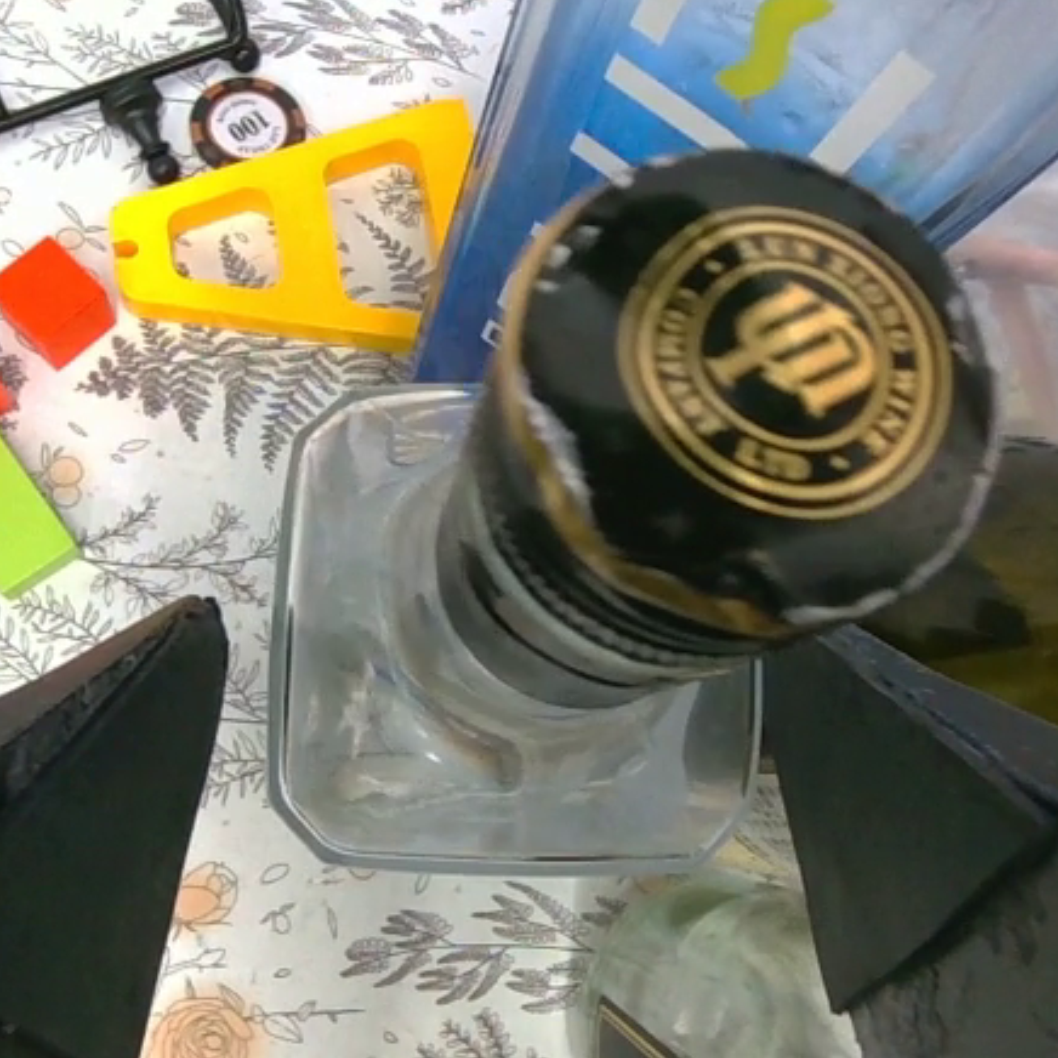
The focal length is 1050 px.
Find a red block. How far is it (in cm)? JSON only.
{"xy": [49, 297], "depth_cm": 31.4}
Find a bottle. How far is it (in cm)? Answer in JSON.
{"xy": [571, 532], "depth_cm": 6.9}
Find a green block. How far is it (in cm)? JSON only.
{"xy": [8, 525], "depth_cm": 30.5}
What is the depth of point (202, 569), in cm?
32.4
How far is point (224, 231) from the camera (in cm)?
35.5
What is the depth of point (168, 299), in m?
0.330
